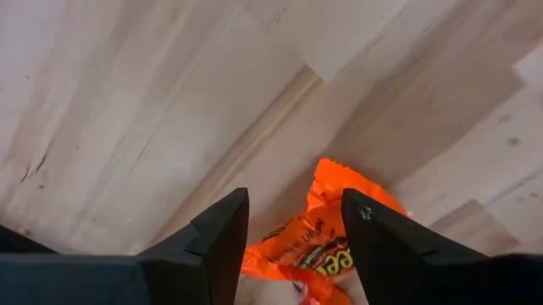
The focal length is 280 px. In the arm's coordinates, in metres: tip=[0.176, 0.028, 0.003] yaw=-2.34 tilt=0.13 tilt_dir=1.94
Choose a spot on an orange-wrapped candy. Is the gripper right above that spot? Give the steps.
Orange-wrapped candy: at (302, 253)
Where the gripper would land: (297, 179)
Offset right in the picture ~ 0.002 m
Offset up in the picture ~ -0.028 m
Picture right, in the arm's axes = (cos(yaw), sin(yaw)) = (cos(-2.34), sin(-2.34)) = (-0.696, -0.718)
Picture up, in the arm's axes = (-sin(yaw), cos(yaw)) = (0.718, -0.696)
Move = offset right * picture right + offset up * picture up = 0.002 * (-0.696, -0.718) + (-0.028) * (0.718, -0.696) = (-0.021, 0.018) m
Goal = tip + move = (0.176, 0.028) + (-0.021, 0.018) = (0.155, 0.046) m
Length of the move = sqrt((-0.021)**2 + 0.018**2) = 0.028 m
Lined up (within 0.02 m)? 0.028 >= 0.02, so no
